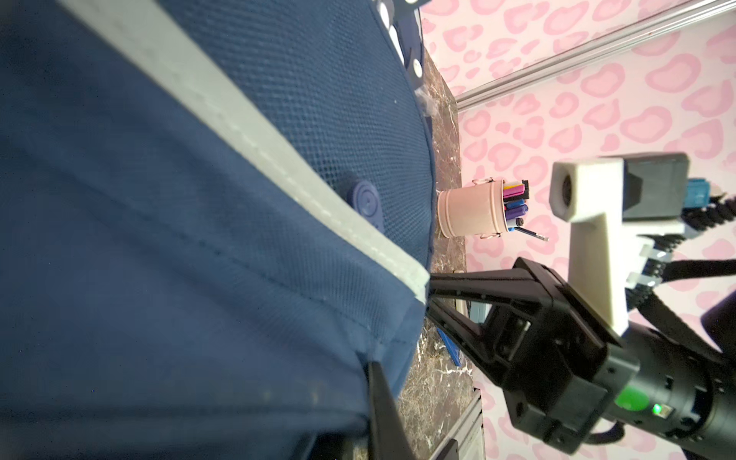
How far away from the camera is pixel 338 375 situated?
0.235ft

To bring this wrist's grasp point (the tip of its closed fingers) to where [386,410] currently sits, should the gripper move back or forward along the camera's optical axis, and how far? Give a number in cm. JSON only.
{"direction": "back", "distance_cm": 2.5}

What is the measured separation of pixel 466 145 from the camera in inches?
29.55

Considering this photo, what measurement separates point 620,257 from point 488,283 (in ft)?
0.211

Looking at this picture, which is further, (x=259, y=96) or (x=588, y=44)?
(x=588, y=44)

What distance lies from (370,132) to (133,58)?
2.87 inches

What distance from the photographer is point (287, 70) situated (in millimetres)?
67

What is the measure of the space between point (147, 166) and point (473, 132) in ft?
2.716

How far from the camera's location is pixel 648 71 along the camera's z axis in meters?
0.540

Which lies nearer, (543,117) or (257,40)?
(257,40)

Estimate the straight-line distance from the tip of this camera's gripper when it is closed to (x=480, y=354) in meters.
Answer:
0.116

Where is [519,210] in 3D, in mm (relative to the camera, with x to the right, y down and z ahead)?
(277, -32, 440)

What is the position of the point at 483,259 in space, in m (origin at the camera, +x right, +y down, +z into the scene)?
(0.335, 0.074, 0.683)

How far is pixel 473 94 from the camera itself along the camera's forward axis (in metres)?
0.725

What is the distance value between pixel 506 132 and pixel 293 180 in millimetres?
789

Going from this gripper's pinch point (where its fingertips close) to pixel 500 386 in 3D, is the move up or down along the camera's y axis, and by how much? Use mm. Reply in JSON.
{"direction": "down", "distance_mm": 42}

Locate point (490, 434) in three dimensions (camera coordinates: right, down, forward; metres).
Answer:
(0.322, 0.464, 0.624)

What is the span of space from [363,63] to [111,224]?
0.297 ft

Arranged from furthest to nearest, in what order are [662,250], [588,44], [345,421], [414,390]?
[588,44] → [414,390] → [662,250] → [345,421]

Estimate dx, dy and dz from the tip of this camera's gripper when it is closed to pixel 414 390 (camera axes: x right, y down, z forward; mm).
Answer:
(83, 167, 278)

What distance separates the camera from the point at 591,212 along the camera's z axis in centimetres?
13.6

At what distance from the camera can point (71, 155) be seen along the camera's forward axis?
4.4cm

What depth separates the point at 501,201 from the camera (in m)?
0.446

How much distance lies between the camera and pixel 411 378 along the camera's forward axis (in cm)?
36.5

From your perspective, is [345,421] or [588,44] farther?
[588,44]

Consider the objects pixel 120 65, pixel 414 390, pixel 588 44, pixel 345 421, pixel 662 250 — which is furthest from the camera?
pixel 588 44

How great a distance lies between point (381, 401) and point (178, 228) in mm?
65
